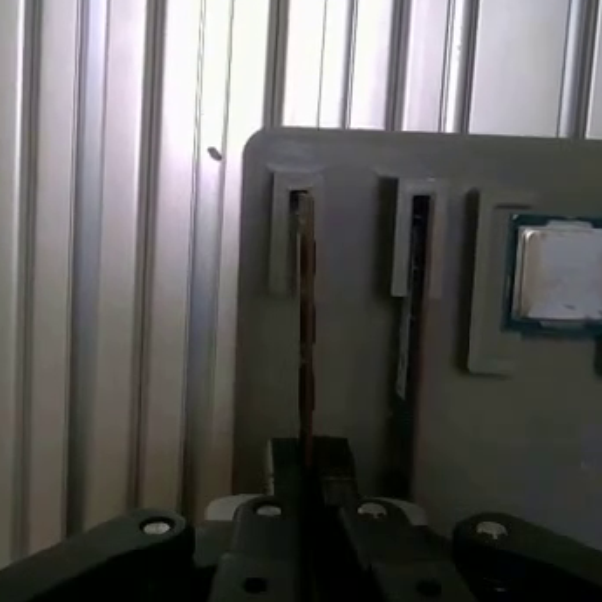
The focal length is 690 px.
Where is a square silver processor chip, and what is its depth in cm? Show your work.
Pixel: (566, 269)
Endpoints: (561, 327), (570, 221)
Size in pixels = √((570 − 561)² + (327 − 221)²) = 106 px
Actual size ≈ 3.3 cm
Distance = focal length × actual size / size in pixels = 690 × 3.3 / 106 = 21.5 cm
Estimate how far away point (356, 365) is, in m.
0.23
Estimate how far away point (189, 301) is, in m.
0.23
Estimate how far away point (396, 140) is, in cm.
21.9
